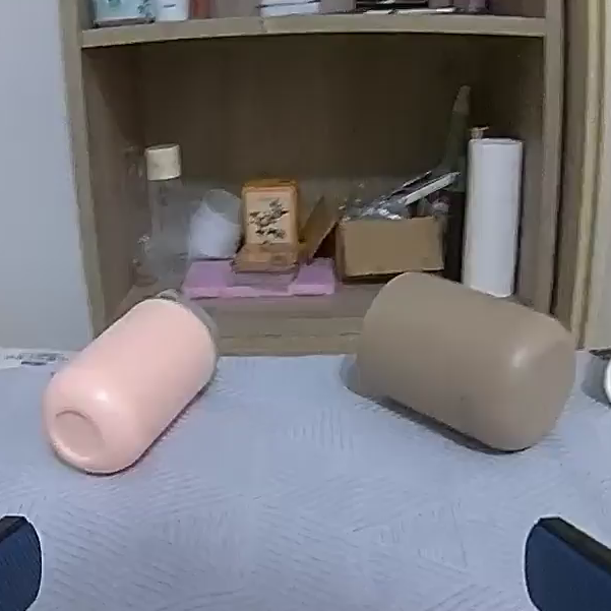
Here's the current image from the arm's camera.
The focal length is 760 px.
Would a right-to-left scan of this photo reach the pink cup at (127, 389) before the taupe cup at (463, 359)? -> No
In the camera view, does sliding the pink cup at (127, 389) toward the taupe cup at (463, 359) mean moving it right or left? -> Right
